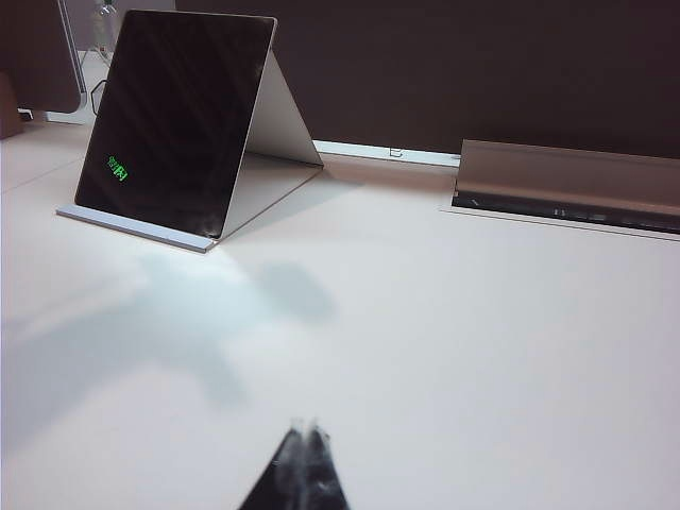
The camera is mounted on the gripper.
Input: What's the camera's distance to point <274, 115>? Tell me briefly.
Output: Maybe 57.7 centimetres.
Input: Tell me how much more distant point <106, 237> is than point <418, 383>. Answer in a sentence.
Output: My estimate is 16.8 centimetres.
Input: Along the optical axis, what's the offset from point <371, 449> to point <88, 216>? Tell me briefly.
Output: 24.4 centimetres behind.
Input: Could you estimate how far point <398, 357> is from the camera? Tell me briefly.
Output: 34.0 centimetres, roughly.
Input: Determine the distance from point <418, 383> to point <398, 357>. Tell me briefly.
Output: Just about 2.6 centimetres.
